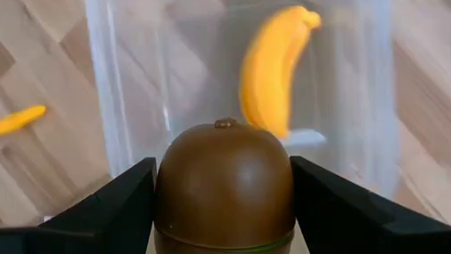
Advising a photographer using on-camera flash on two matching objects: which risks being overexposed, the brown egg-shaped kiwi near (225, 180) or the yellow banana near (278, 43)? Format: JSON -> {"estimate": "the brown egg-shaped kiwi"}
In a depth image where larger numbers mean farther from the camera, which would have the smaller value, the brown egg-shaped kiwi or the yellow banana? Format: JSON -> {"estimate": "the brown egg-shaped kiwi"}
